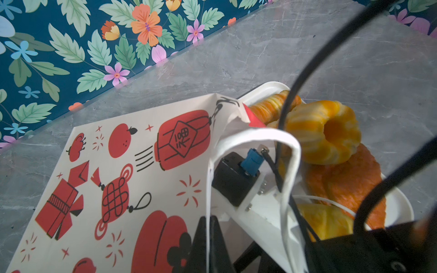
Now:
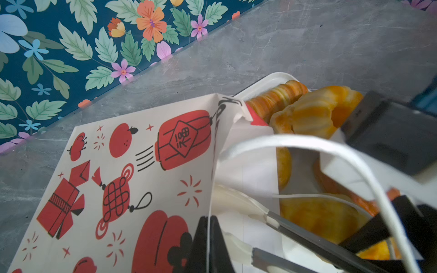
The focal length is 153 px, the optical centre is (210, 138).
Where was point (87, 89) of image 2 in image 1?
[78, 92]
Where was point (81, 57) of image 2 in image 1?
[73, 60]
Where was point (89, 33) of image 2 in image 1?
[81, 35]
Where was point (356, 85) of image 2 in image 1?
[346, 96]
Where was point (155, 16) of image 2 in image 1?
[151, 20]
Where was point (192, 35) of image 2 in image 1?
[188, 39]
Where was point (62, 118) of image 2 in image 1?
[51, 121]
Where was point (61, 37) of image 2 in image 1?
[51, 39]
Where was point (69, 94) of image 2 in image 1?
[59, 97]
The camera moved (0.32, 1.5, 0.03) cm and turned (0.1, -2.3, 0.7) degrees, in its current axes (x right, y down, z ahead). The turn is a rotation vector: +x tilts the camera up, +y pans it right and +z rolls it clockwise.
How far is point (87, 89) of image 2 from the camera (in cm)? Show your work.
Match in image 1: (78, 92)
Lens distortion: small
With the camera's turn undone = (78, 92) rotated by (-0.1, 2.3, -0.7) degrees = (88, 95)
Shift in y = 95 - 89 = 6 px, too small to triangulate
Depth ≈ 39.3 cm
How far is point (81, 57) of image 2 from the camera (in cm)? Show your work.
Match in image 1: (73, 60)
Lens distortion: small, but non-square pixels can throw off triangulation
Depth ≈ 34.5 cm
